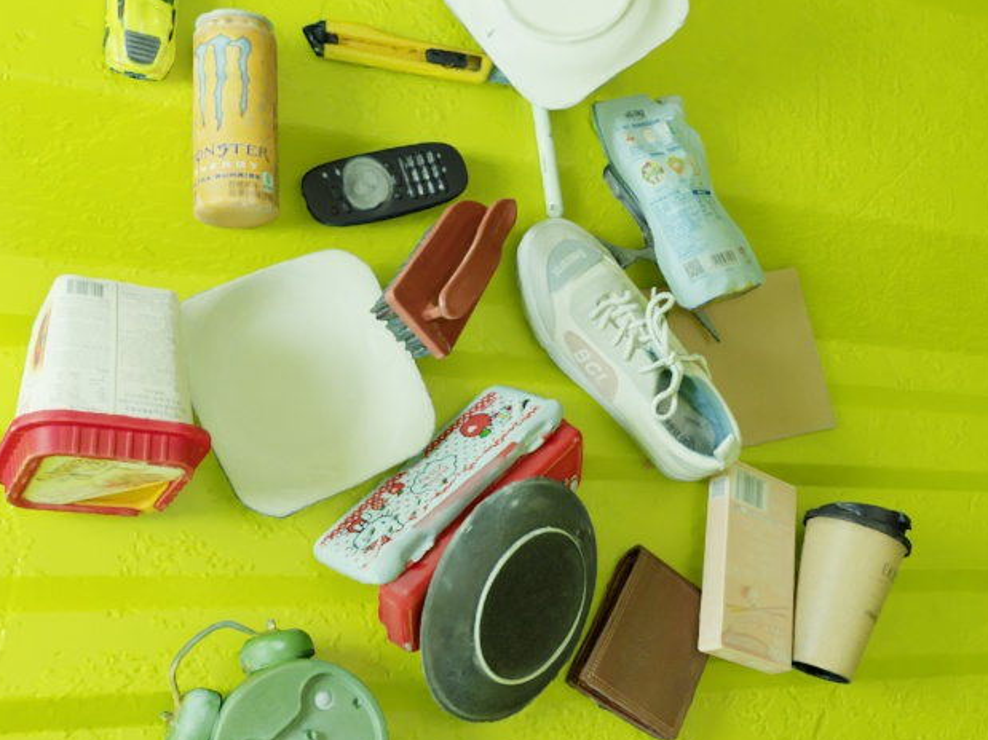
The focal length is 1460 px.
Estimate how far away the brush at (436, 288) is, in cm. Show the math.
Edge pixels: (504, 198), (415, 357)
Actual size across the line of sight: about 13.3 cm
Size in pixels = sqrt((504 - 415)^2 + (357 - 198)^2) = 182 px
Depth = focal length * actual size / size in pixels = 1460 * 13.3 / 182 = 106.7 cm
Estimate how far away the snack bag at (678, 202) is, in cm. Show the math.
Edge pixels: (624, 96), (719, 299)
Actual size across the line of sight: about 18.7 cm
Size in pixels = sqrt((719 - 624)^2 + (299 - 96)^2) = 224 px
Depth = focal length * actual size / size in pixels = 1460 * 18.7 / 224 = 121.9 cm
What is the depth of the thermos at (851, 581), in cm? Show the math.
Edge pixels: (861, 502), (837, 682)
Actual size across the line of sight: about 14.9 cm
Size in pixels = sqrt((861 - 837)^2 + (682 - 502)^2) = 182 px
Depth = focal length * actual size / size in pixels = 1460 * 14.9 / 182 = 119.5 cm
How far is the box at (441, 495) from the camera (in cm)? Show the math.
Edge pixels: (378, 617), (571, 424)
Actual size across the line of sight: about 19.6 cm
Size in pixels = sqrt((571 - 378)^2 + (617 - 424)^2) = 273 px
Depth = focal length * actual size / size in pixels = 1460 * 19.6 / 273 = 104.8 cm
